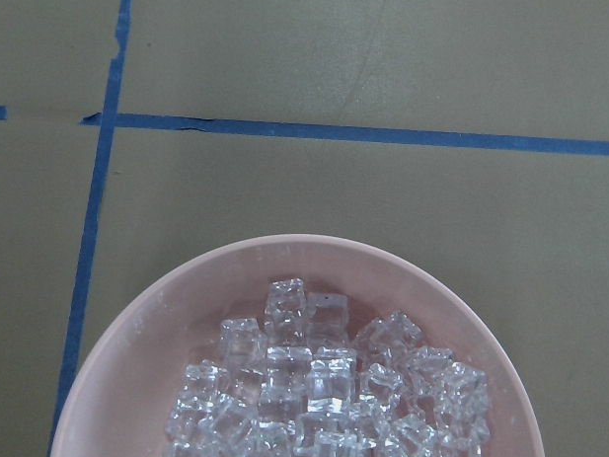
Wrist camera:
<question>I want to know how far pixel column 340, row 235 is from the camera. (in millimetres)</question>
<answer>approx. 304 millimetres</answer>
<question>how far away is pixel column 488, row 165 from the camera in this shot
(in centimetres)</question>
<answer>approx. 31.0 centimetres</answer>
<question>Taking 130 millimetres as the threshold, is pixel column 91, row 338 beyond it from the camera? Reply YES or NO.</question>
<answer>YES</answer>
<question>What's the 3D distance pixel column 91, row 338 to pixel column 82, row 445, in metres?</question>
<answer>approx. 0.105 metres</answer>
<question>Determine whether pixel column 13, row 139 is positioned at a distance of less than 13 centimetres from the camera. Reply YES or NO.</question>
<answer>NO</answer>
